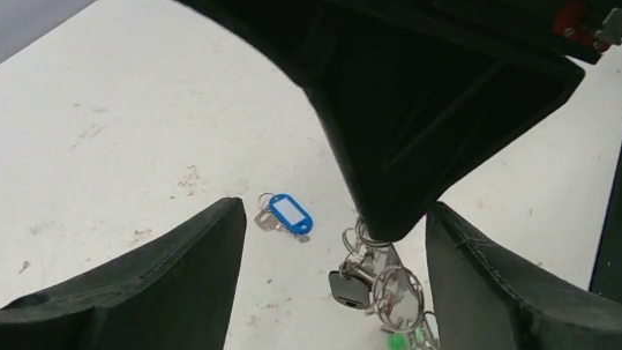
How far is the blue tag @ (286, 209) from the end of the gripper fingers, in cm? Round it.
30 cm
